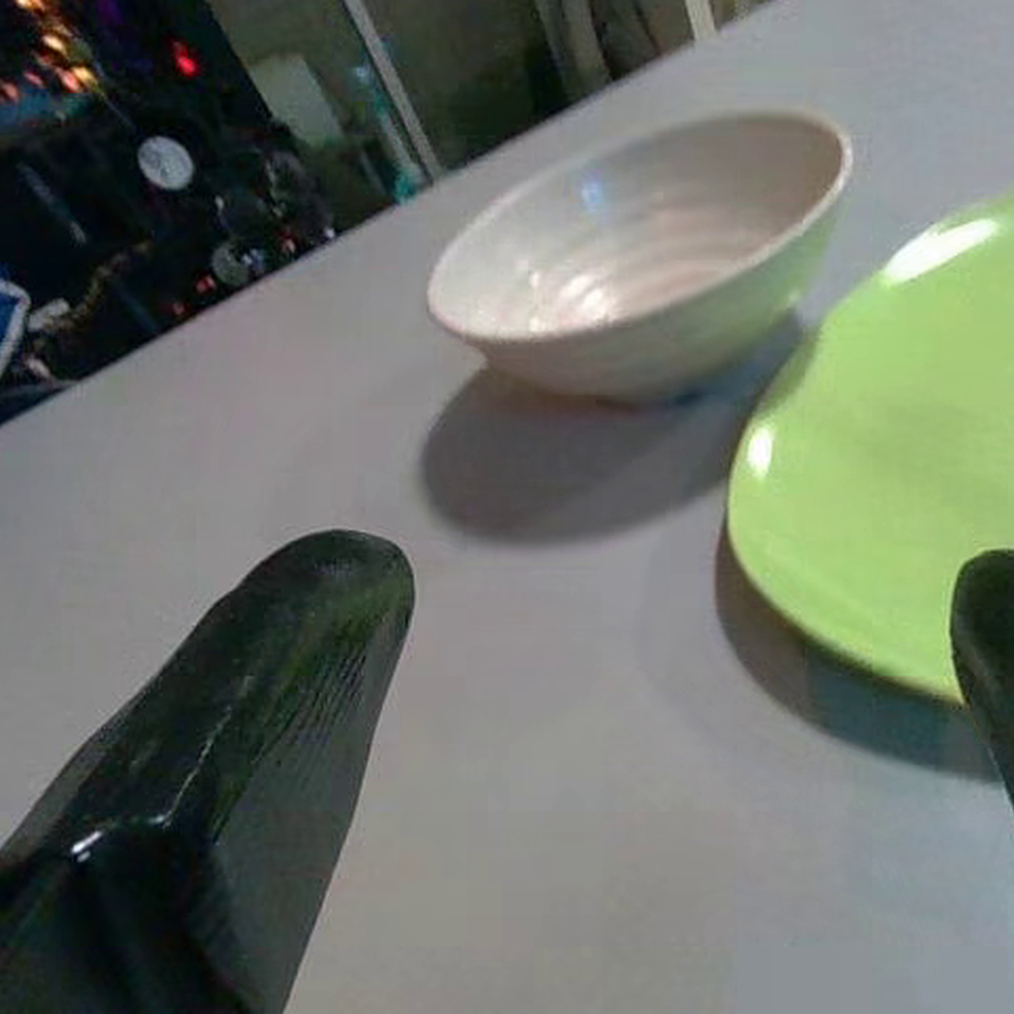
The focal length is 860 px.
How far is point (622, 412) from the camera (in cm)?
30.6
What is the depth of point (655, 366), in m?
0.261
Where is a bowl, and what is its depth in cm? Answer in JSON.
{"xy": [632, 252], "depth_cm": 34.5}
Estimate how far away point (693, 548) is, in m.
0.245
